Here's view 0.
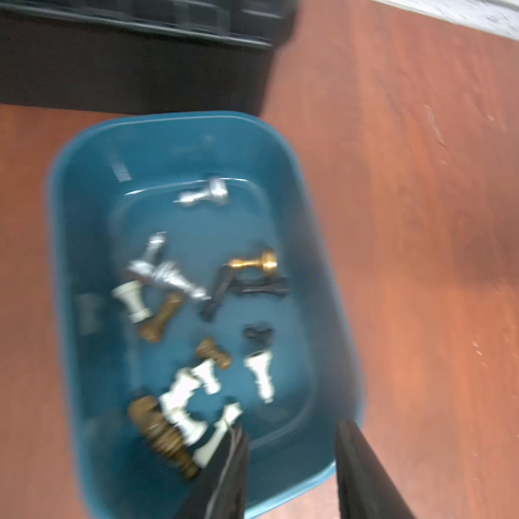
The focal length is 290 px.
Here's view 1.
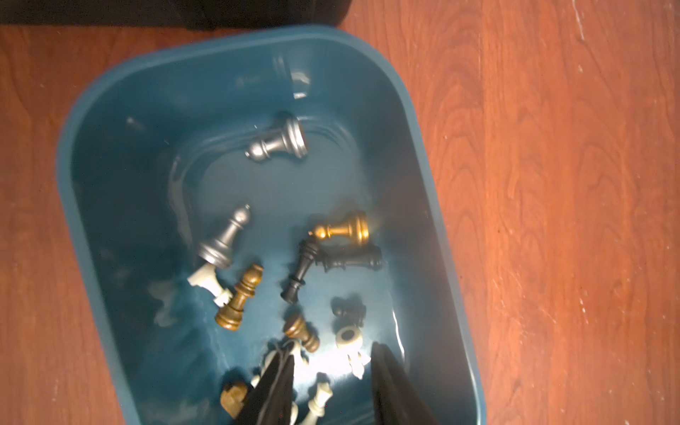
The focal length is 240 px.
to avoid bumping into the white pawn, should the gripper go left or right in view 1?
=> Right.
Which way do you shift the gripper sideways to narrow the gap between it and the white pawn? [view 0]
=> Left.
